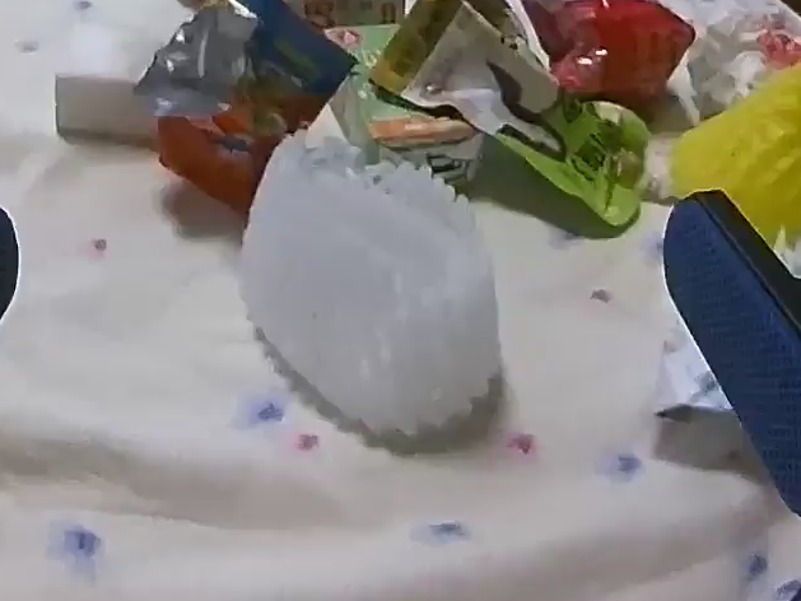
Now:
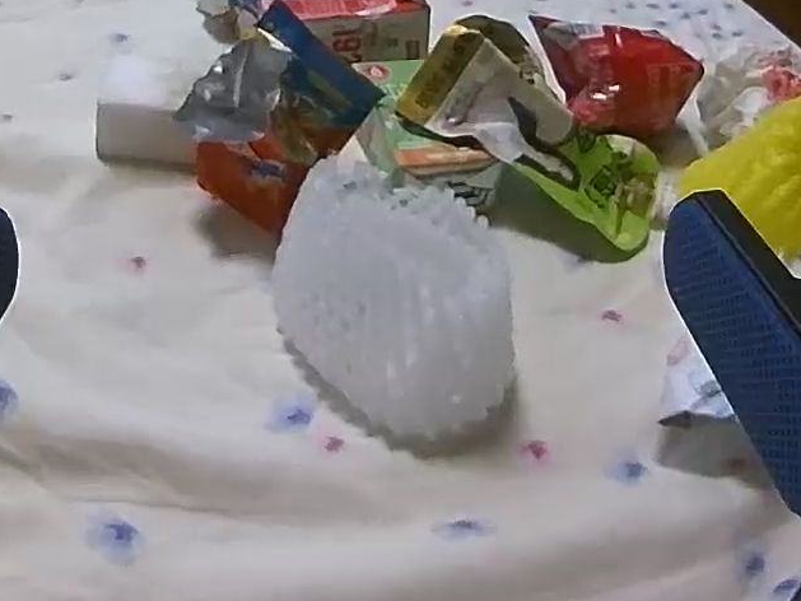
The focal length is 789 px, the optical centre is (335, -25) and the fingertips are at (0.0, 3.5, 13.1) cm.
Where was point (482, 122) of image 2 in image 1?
[461, 90]
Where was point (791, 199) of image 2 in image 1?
[792, 173]
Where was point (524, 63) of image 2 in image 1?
[505, 27]
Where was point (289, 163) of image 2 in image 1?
[257, 137]
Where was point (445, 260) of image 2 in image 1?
[421, 246]
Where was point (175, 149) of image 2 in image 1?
[136, 124]
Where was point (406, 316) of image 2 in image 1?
[381, 308]
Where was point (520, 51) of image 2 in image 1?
[501, 15]
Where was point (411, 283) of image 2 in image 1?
[386, 272]
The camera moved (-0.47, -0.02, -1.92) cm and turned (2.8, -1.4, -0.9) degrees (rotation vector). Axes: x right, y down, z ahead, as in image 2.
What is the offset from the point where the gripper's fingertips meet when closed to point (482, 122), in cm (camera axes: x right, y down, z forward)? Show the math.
In image 1: (461, 90)
Lens distortion: too large to triangulate
Depth: about 32.8 cm
Right of the camera: about 6.3 cm
Down from the camera: about 6.3 cm
Offset = (right, down, depth) - fingertips = (6.3, 6.3, 32.8) - (0.0, 3.5, 13.1) = (6.3, 2.8, 19.7) cm
Between the fingers? no
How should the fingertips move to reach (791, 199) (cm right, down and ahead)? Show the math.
In image 1: (792, 173)
Lens distortion: too large to triangulate
Depth: about 22.4 cm
Right of the camera: about 15.3 cm
Down from the camera: about 7.5 cm
Offset = (right, down, depth) - fingertips = (15.3, 7.5, 22.4) - (0.0, 3.5, 13.1) = (15.3, 4.0, 9.3) cm
Between the fingers? no
